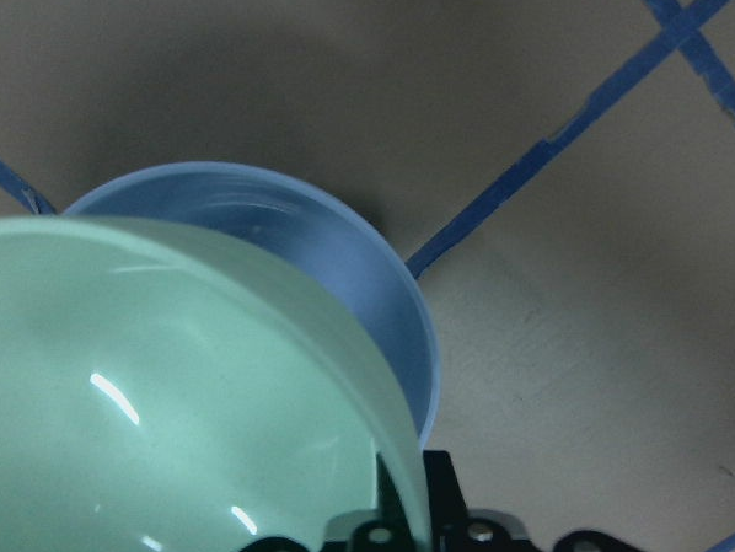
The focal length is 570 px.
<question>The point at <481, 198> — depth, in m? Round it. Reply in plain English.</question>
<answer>In this image, the depth of the point at <481, 198> is roughly 0.25 m.</answer>
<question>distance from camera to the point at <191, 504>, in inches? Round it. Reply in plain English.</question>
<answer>The range from the camera to the point at <191, 504> is 8 in.</answer>
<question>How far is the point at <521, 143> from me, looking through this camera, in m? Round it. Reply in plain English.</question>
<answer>The distance between the lens and the point at <521, 143> is 0.24 m.</answer>
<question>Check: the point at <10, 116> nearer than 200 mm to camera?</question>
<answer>Nope.</answer>
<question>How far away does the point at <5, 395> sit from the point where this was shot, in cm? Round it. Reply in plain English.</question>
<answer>From the lens, the point at <5, 395> is about 18 cm away.</answer>
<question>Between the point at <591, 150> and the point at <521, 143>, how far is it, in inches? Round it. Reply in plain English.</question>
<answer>The point at <591, 150> lies at a distance from the point at <521, 143> of about 1 in.</answer>
